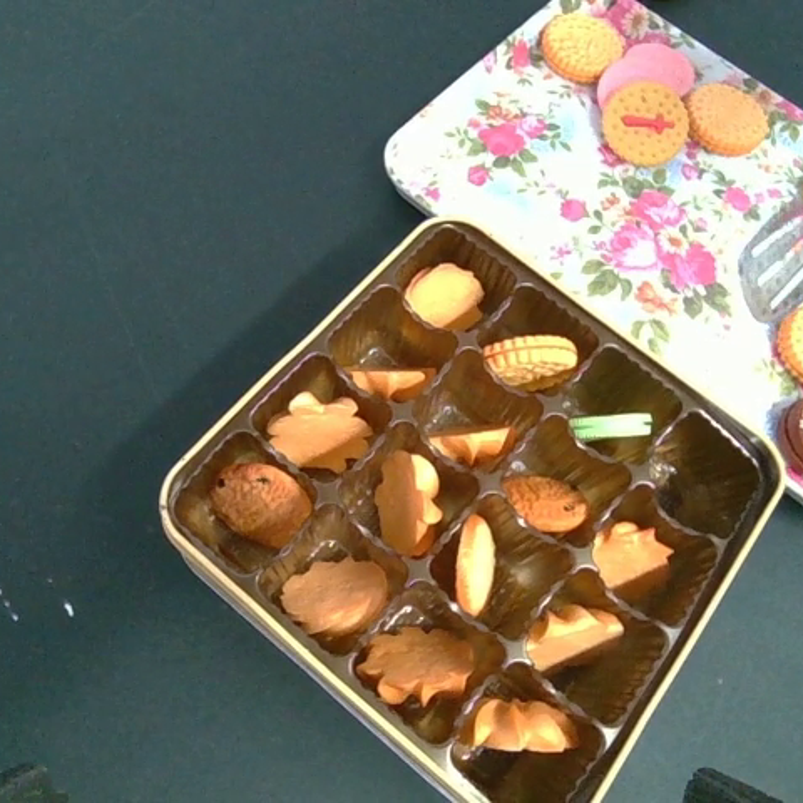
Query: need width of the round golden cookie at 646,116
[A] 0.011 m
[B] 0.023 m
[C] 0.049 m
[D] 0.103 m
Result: C
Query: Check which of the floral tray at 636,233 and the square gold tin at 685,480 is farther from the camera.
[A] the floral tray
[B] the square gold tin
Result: A
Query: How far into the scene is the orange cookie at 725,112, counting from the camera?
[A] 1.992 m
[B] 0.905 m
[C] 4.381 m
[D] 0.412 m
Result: D
